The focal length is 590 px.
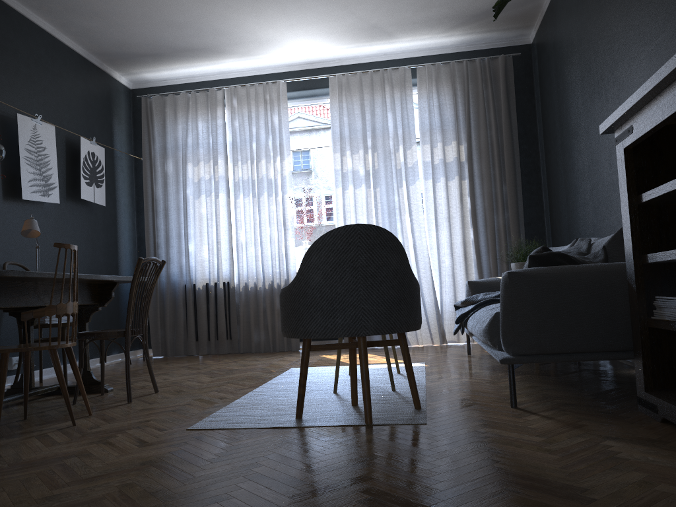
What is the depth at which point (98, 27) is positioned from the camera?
5.14m

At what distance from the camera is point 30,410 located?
3.18 meters

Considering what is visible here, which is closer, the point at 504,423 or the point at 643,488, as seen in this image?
the point at 643,488

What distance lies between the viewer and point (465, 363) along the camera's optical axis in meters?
4.13

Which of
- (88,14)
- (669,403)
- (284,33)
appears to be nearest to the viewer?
(669,403)

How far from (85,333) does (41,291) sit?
33 centimetres

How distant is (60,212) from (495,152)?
4024 mm

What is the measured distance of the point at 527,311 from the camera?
246cm

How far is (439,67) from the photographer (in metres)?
5.80

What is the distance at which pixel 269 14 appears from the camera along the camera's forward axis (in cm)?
509

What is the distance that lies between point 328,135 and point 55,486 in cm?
509

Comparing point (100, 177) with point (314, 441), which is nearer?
point (314, 441)

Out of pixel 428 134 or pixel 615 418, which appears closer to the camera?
pixel 615 418

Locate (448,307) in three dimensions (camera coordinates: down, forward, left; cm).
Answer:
(44, 571, -108)

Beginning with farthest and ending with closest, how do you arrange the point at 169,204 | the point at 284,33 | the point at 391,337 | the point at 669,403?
1. the point at 169,204
2. the point at 284,33
3. the point at 391,337
4. the point at 669,403

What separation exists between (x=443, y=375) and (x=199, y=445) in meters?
1.83

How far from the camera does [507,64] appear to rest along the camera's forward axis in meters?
5.72

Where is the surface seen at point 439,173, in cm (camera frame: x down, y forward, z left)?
(-88, 575, -100)

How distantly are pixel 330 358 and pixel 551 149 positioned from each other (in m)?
2.76

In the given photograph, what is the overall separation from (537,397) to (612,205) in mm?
1667

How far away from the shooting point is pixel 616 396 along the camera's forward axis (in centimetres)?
264

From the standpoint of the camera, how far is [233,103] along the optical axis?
6.09 meters

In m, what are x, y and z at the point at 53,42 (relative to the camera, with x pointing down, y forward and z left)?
(-1.93, 5.14, 2.49)
